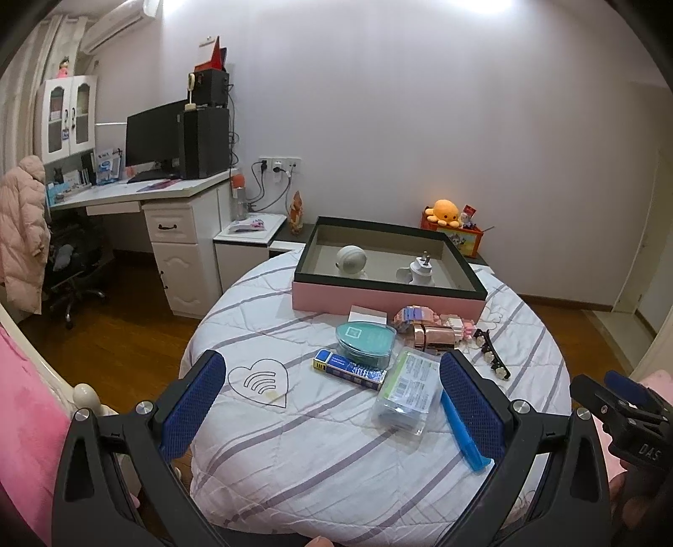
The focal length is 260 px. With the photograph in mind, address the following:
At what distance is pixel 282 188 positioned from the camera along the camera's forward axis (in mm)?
1426

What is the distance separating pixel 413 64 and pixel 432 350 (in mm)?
1467

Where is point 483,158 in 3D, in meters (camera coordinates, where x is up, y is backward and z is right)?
(0.699, -1.220, 0.908)

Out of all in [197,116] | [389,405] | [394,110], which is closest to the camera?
[389,405]

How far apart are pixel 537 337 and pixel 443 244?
0.281 m

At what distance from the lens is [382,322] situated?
325 millimetres

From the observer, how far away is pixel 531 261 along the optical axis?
1504 millimetres

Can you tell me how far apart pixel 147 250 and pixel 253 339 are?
2065 mm

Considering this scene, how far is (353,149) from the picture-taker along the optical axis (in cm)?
129.4

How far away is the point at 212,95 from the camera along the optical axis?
0.946m

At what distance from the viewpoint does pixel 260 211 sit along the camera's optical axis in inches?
59.22

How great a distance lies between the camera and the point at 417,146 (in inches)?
49.14

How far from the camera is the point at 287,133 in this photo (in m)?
1.271

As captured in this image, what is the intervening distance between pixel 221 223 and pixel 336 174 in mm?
685

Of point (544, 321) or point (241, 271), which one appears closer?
point (241, 271)

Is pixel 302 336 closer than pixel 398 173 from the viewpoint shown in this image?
Yes

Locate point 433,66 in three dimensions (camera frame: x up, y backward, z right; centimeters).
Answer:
(115.0, -98.5, 56.5)
